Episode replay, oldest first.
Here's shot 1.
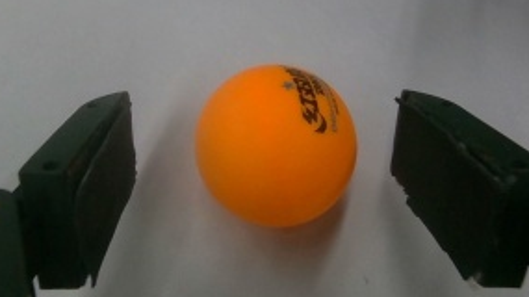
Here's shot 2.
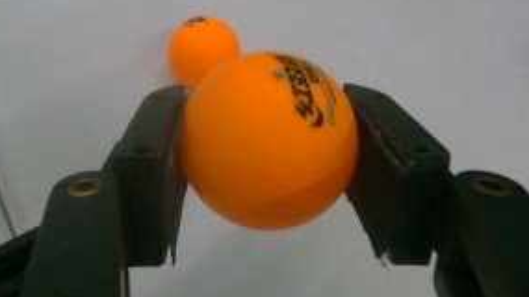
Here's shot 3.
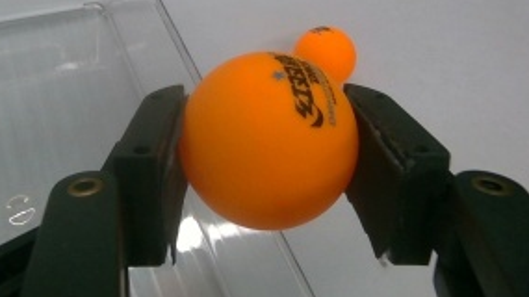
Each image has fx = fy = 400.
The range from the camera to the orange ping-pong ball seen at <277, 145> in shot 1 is 3.3 inches.
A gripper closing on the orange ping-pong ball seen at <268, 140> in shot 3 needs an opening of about 1.3 inches.
